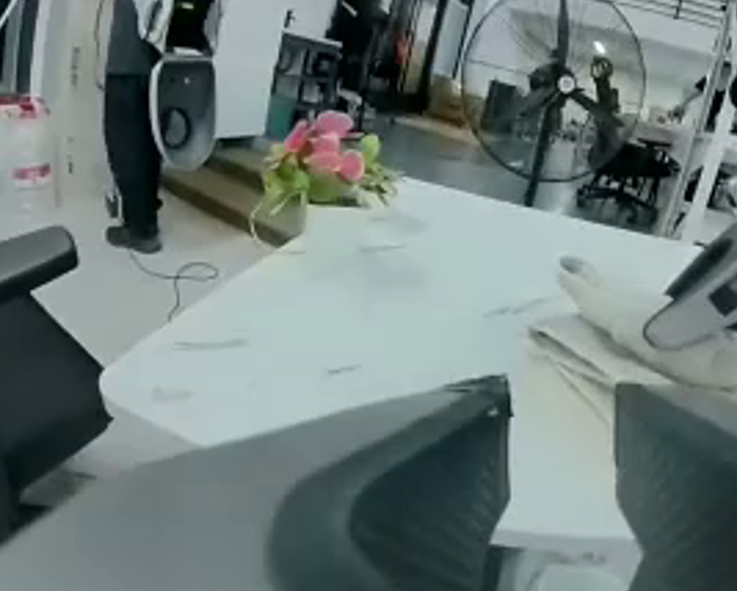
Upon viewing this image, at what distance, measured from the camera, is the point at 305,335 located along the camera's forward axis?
1.209 feet

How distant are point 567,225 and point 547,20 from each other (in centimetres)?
102.0

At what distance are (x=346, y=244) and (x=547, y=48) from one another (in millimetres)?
1320

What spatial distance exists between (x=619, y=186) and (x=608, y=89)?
5.576 feet

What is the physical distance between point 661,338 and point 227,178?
2780 mm

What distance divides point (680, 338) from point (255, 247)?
2.170m

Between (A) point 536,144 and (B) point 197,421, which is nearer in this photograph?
(B) point 197,421

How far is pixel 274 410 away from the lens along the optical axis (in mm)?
296

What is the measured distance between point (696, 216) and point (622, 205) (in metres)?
1.719

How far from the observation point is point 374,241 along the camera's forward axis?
1.804ft

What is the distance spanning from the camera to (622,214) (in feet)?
8.317

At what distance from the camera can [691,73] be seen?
15.024ft

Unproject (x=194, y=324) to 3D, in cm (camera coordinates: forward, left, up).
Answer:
(36.0, 13.8, -2.5)

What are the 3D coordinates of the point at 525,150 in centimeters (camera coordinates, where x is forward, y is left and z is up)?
(146.9, -58.0, 55.4)

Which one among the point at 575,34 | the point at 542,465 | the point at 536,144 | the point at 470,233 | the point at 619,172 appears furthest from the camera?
the point at 619,172

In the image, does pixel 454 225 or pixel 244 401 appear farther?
pixel 454 225

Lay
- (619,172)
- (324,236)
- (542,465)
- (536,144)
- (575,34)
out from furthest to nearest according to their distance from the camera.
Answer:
(619,172) → (536,144) → (575,34) → (324,236) → (542,465)

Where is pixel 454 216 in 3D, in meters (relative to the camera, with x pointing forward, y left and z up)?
(0.682, -0.135, 0.128)

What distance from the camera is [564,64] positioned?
1.235 metres

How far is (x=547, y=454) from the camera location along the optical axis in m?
0.265

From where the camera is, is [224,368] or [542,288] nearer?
[224,368]

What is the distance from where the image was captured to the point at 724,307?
19.7cm

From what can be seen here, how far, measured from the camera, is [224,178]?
8.806 feet
